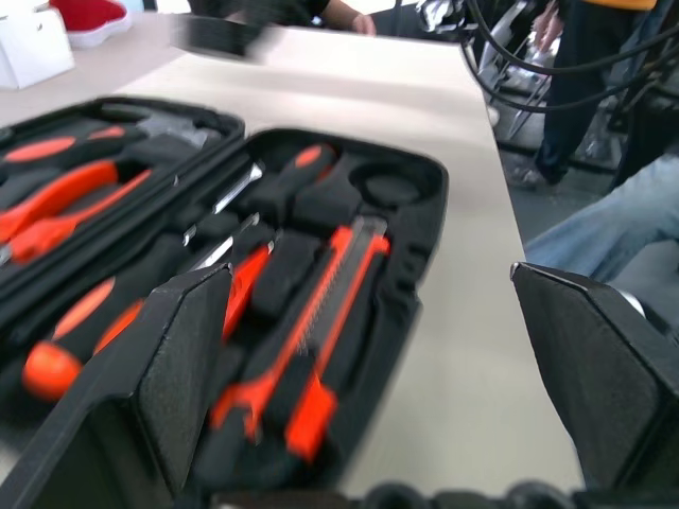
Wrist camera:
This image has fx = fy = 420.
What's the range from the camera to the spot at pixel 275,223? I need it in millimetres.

232 mm

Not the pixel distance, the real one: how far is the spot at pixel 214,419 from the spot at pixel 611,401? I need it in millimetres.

115 mm

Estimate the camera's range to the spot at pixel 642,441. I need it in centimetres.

6.1 cm

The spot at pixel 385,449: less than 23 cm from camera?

yes

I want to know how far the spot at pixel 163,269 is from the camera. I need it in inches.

7.3 in

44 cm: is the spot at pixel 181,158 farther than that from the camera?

no

